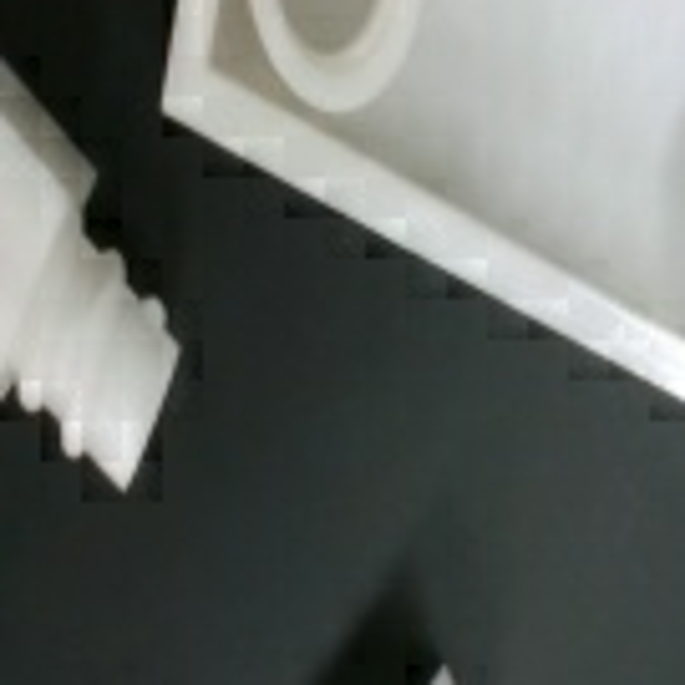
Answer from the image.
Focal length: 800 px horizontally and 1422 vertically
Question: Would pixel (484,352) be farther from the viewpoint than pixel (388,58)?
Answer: Yes

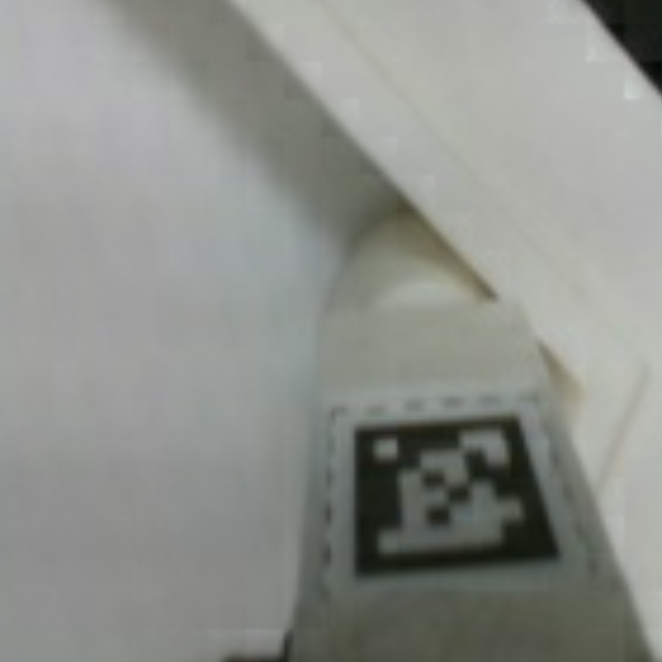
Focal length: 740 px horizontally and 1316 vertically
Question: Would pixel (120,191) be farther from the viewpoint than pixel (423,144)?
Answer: Yes

